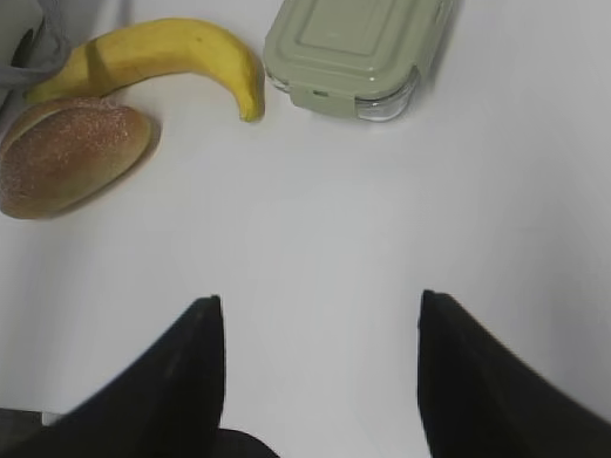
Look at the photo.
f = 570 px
The image puts point (484, 246) at a depth of 0.344 m.
The image puts the banana located at (171, 49) at a depth of 0.421 m.
The image puts point (375, 52) at a depth of 0.344 m.
The image puts point (454, 26) at a depth of 0.408 m.
